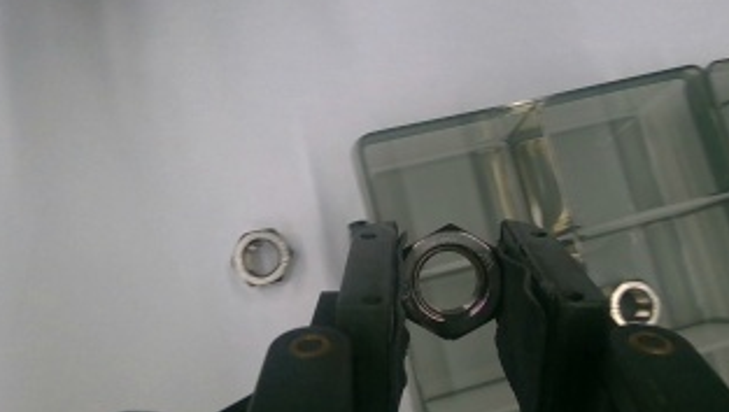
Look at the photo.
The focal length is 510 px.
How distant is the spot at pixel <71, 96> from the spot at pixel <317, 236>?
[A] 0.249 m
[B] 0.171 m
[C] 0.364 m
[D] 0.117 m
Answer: D
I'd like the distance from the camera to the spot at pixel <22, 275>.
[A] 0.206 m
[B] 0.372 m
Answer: A
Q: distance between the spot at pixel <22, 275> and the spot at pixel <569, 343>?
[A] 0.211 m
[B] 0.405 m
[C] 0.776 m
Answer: A
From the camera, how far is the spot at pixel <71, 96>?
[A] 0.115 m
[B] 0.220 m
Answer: B
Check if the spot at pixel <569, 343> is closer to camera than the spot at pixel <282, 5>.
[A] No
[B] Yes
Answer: B
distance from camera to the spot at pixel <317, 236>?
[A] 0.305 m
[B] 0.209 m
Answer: B
